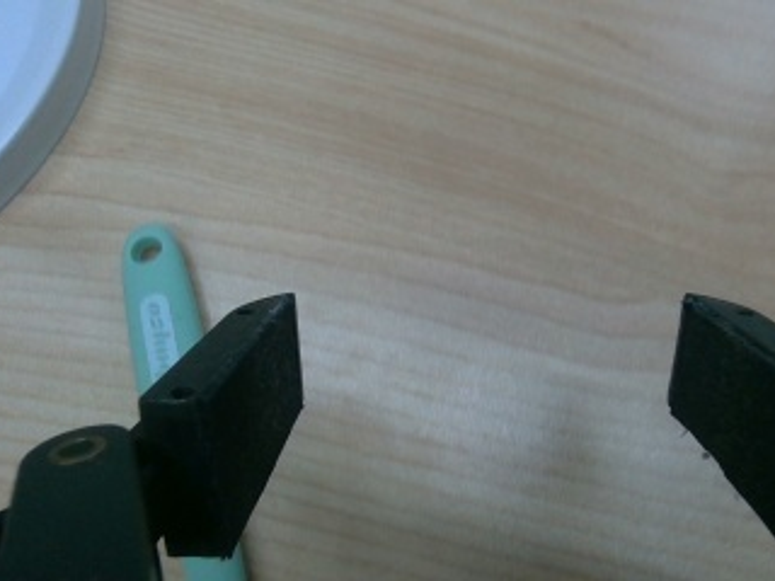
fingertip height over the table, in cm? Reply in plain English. I'd estimate 3.0 centimeters.
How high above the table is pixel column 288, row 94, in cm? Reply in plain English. Its height is 0.0 centimeters.
